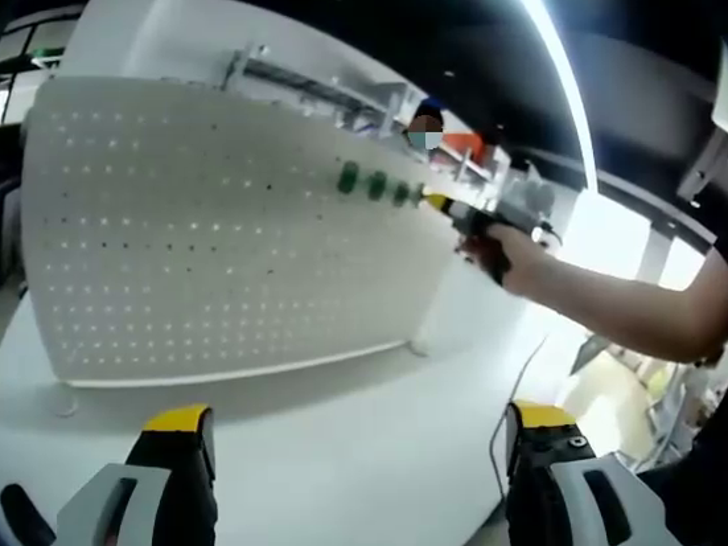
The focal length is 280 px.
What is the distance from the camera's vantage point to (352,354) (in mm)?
540

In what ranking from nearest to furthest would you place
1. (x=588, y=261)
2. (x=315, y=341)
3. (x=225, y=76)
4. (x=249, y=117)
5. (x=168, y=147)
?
(x=168, y=147) < (x=249, y=117) < (x=315, y=341) < (x=225, y=76) < (x=588, y=261)

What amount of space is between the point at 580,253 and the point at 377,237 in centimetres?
518.8

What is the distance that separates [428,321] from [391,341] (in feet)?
0.767

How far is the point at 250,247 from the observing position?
1.029 ft

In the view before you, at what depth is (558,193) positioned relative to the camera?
435.2 centimetres

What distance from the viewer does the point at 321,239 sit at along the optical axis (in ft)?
1.226

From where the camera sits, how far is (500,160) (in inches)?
170.54

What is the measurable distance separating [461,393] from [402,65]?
3.539 metres

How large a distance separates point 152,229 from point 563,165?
5570 mm

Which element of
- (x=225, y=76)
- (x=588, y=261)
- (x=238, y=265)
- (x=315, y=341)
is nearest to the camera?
(x=238, y=265)

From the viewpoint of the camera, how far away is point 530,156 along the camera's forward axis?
4128mm

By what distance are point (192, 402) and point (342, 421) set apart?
22.2 cm

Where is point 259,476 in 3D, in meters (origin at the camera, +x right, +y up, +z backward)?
(-0.121, -0.238, -0.248)

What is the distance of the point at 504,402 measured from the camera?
520mm

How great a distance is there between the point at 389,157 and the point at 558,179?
5.781 meters

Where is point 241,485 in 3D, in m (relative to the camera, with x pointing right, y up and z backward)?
(-0.137, -0.240, -0.227)

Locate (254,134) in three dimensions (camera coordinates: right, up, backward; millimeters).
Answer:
(-115, 147, -255)

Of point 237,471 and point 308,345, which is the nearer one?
point 237,471

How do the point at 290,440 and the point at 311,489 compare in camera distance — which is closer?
the point at 311,489

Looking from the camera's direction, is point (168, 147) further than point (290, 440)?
No

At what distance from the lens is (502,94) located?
2708mm

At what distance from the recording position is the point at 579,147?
302.6 centimetres
